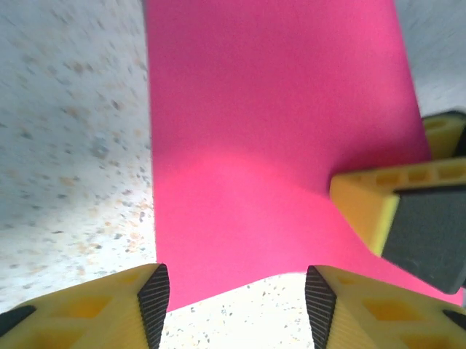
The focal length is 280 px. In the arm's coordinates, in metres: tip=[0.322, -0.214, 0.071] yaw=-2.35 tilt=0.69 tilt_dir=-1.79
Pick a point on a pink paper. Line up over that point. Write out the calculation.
Pink paper: pixel (277, 94)
Going straight down, the gripper lands at: (169, 229)
Error right in the picture ≈ 0.052 m
Error up in the picture ≈ 0.067 m
Picture right, in the arm's axes = (cos(yaw), sin(yaw)) = (cos(-2.35), sin(-2.35)) = (-0.703, -0.711)
Picture up, in the arm's axes = (-sin(yaw), cos(yaw)) = (0.711, -0.703)
Move = error right × picture right + error up × picture up = 0.052 × (-0.703, -0.711) + 0.067 × (0.711, -0.703) = (0.011, -0.084) m
Target = tip + move = (0.322, -0.214) + (0.011, -0.084) = (0.333, -0.298) m
Length of the move = √(0.011² + (-0.084)²) = 0.085 m
Lined up before the move (within 0.02 m)? 0.085 ≥ 0.02, so no
